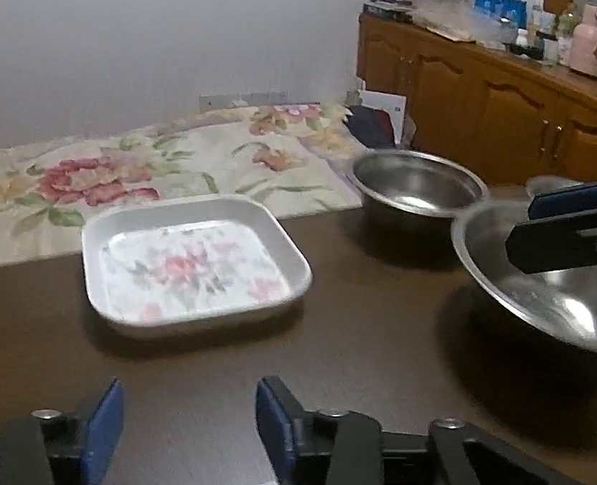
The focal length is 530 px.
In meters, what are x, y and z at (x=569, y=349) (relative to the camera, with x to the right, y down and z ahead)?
(0.165, 0.060, 0.286)

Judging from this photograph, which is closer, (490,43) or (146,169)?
(146,169)

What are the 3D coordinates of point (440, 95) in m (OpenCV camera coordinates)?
(0.566, -0.567, 1.987)

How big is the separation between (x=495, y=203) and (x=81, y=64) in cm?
193.5

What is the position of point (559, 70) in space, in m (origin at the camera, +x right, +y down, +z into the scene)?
(0.909, -0.577, 1.597)

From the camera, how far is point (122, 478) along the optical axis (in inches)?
9.09

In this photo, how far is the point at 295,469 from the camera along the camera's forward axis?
97 mm

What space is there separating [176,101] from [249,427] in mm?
2088

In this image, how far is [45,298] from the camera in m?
0.343

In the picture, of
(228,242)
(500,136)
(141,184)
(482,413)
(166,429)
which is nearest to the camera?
(166,429)

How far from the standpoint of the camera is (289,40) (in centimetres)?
226.8

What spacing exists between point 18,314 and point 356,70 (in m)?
2.383

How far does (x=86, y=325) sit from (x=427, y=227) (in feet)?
0.896

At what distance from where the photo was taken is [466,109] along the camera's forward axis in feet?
6.104

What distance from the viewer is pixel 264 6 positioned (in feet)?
7.028

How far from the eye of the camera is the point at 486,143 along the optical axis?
5.875 feet

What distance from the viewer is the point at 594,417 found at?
290 mm

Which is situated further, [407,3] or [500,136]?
[407,3]

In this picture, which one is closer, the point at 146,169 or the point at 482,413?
the point at 482,413

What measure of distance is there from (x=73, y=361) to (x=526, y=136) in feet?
5.364

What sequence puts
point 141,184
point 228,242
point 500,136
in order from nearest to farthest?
point 228,242 < point 141,184 < point 500,136

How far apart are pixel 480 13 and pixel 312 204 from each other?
56.15 inches

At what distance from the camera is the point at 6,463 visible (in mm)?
71
